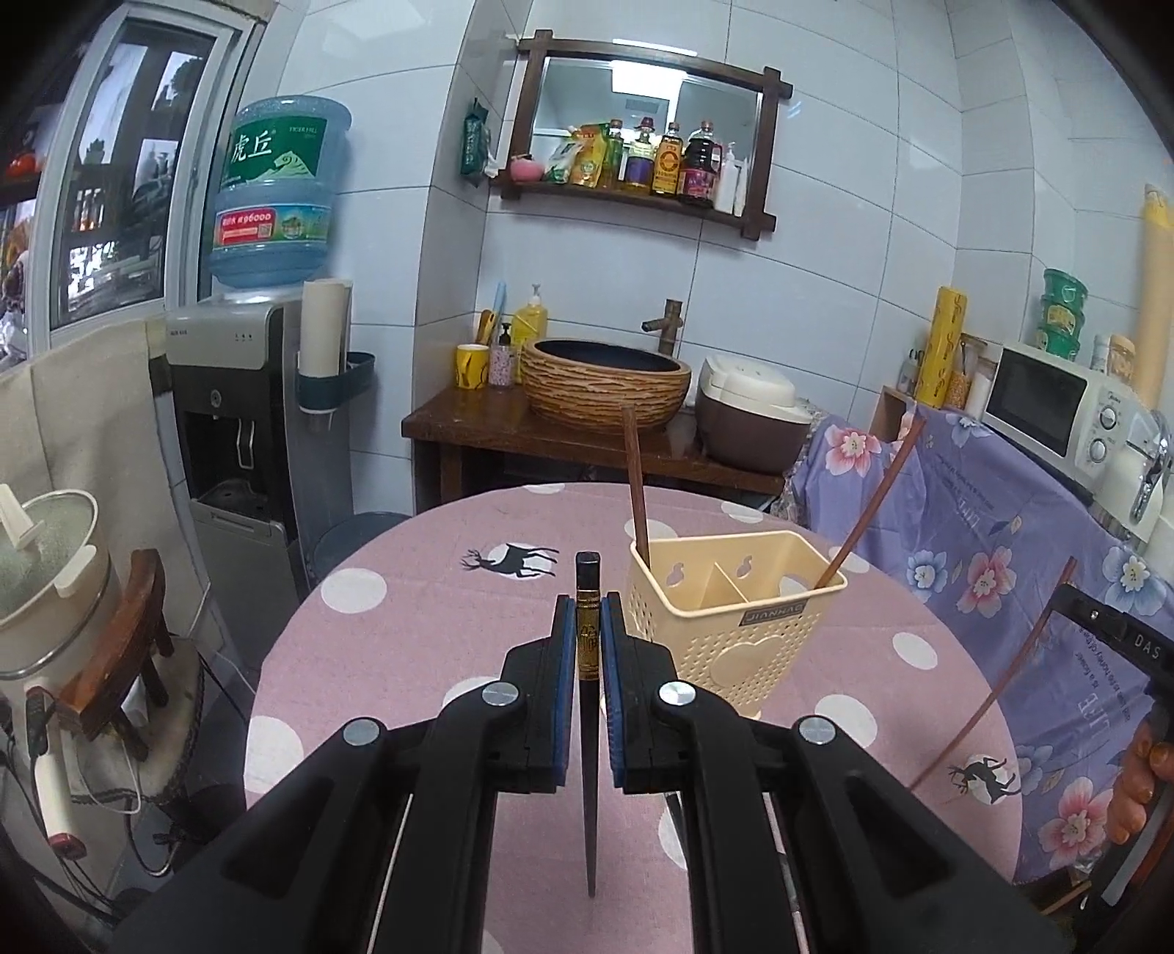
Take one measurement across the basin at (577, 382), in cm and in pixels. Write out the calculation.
Actual span ≈ 34.2 cm
Edges: (521, 372), (682, 402)
Apparent span = √((682 − 521)² + (402 − 372)²) = 164 px
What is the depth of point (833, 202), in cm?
96.4
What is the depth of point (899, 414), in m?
1.115
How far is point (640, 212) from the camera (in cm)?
104.0
